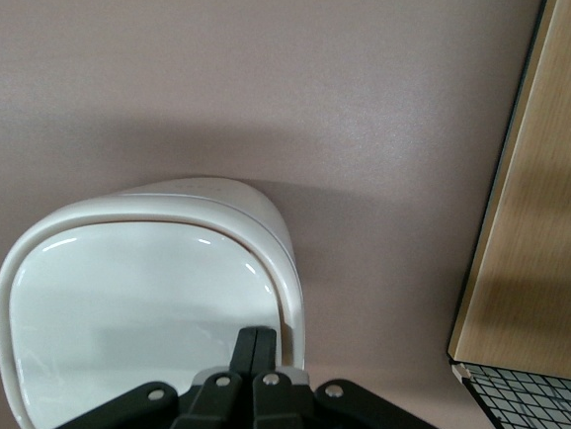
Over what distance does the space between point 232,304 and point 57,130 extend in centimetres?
20.9

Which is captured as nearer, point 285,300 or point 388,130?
point 285,300

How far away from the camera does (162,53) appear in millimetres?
263

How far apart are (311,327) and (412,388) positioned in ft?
0.332

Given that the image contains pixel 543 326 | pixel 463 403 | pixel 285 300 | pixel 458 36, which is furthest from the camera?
pixel 463 403

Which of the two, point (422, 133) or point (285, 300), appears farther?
point (422, 133)

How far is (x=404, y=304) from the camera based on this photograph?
30.0 centimetres

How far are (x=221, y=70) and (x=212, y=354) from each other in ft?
0.626

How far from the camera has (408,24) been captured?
25.7 cm

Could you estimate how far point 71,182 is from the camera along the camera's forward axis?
0.282 metres

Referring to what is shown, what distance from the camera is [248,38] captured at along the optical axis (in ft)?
0.854

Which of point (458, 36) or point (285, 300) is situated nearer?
point (285, 300)

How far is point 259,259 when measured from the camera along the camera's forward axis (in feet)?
0.515

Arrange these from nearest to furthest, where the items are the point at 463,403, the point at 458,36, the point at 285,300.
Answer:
the point at 285,300, the point at 458,36, the point at 463,403

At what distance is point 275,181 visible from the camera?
281 millimetres

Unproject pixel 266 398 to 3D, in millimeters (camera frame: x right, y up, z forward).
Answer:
(-5, -49, 100)

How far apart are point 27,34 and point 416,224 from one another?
30.9 cm

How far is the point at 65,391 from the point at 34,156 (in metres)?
0.187

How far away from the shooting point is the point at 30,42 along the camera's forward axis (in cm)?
26.2

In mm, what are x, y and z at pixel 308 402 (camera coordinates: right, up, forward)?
(6, -50, 102)

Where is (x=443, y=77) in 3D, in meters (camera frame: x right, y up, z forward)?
(0.110, 0.096, 0.264)

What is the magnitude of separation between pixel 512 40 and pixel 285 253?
22.5 centimetres

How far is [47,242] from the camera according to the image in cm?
15.6
